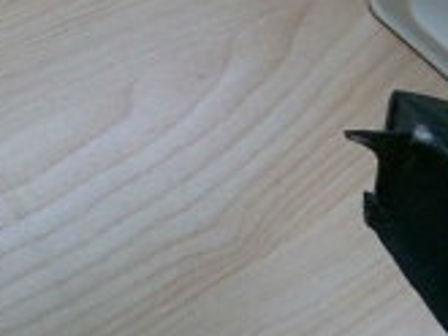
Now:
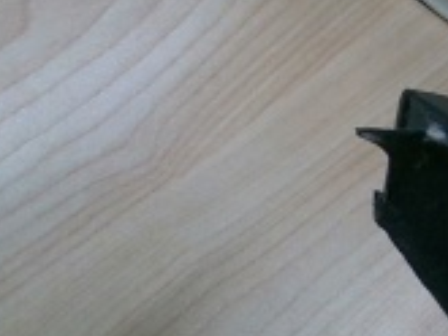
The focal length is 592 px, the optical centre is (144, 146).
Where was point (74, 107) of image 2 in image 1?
[169, 187]
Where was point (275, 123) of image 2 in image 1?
[347, 215]
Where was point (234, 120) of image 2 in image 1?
[311, 210]
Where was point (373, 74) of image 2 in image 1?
hidden
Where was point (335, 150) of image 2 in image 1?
hidden
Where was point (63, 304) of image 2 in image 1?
out of view
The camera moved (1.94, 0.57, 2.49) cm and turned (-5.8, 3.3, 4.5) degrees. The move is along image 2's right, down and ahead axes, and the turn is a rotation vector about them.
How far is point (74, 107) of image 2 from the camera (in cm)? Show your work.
In image 1: (169, 187)
Lens distortion: small
Without the rotation = (169, 187) rotated by (5.8, -3.3, -4.5) degrees = (136, 126)
Disparity in x = 136 - 74 = 62 px
Pixels from centre = 136 - 144 = -8 px
Depth = (focal length × move right - pixels from centre × move ahead) / disparity = (592 × 1.94 - (-8) × 2.49) / 62 = (1148.48 - (-19.92)) / 62 = 1168.4 / 62 = 18.8 cm
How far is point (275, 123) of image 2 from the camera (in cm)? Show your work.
In image 1: (347, 215)
Lens distortion: small
Without the rotation = (347, 215) rotated by (5.8, -3.3, -4.5) degrees = (311, 140)
Disparity in x = 311 - 275 = 36 px
Pixels from centre = 311 - 144 = 167 px
Depth = (focal length × move right - pixels from centre × move ahead) / disparity = (592 × 1.94 - 167 × 2.49) / 36 = (1148.48 - 415.83) / 36 = 732.65 / 36 = 20.4 cm
